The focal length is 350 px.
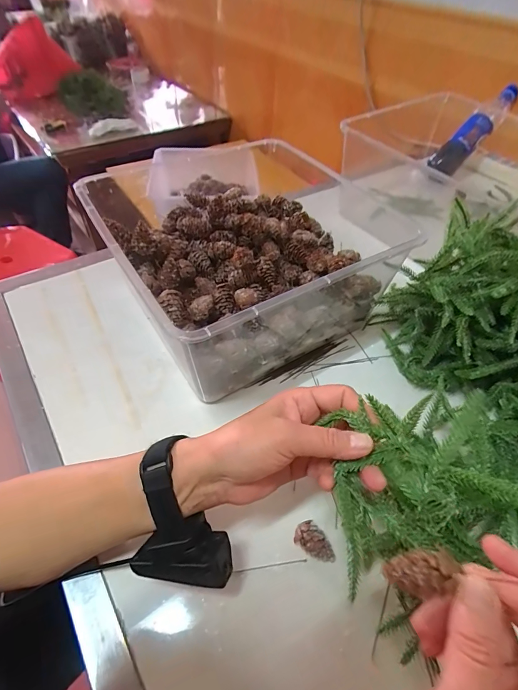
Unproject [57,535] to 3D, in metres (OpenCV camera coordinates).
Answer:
(-0.147, 0.140, 0.257)

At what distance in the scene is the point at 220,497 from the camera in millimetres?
247

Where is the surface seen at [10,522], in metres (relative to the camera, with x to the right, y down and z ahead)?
(-0.185, 0.132, 0.261)

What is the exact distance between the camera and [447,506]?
257mm

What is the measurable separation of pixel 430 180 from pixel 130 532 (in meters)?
0.814

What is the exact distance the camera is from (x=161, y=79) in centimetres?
211.5

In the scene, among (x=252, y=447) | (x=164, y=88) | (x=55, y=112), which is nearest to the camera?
(x=252, y=447)

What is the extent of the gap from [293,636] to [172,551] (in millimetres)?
121

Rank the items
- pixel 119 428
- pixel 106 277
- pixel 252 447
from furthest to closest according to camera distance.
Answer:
pixel 106 277 > pixel 119 428 > pixel 252 447

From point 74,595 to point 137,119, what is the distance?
1.823 meters

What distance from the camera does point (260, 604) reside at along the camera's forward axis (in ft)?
0.920

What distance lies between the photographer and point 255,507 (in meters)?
0.328

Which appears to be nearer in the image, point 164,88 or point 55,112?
point 55,112

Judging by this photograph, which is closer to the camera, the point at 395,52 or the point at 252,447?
the point at 252,447

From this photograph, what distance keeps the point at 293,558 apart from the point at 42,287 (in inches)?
18.47

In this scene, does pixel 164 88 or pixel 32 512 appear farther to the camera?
pixel 164 88

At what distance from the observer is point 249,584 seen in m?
0.288

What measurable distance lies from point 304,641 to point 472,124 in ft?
2.980

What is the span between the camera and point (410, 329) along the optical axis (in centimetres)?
44.0

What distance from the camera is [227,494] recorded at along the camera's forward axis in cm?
24.6

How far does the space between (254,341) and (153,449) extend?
15.8 cm

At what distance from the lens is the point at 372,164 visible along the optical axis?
28.86 inches

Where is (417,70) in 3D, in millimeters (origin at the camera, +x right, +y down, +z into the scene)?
(421, -728, 930)
